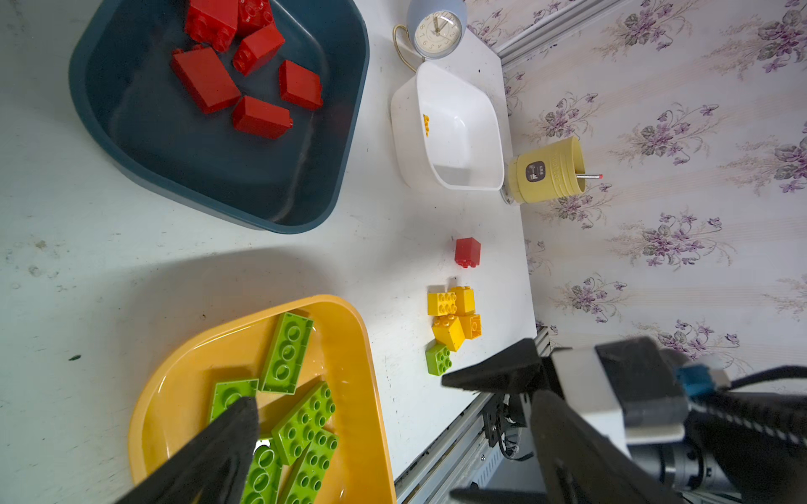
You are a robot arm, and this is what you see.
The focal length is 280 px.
Move the end effector until it points at the dark blue-grey tray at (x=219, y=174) — how far in each direction, sideways and vertical? Reply in plain English.
The alignment correction needed for the dark blue-grey tray in the tool frame is 15.0 cm left and 3.2 cm up.
Distance the end effector must still advance to draw even with the red brick at (x=467, y=252)? Reply in plain English.
Along the tool axis, the red brick at (x=467, y=252) sits beyond the tool tip by 36.9 cm.
From the jaws, how far left or right is the green brick at (x=438, y=358)? Reply in plain English.
To line the gripper up with the green brick at (x=438, y=358), it needs to move 6.2 cm right.
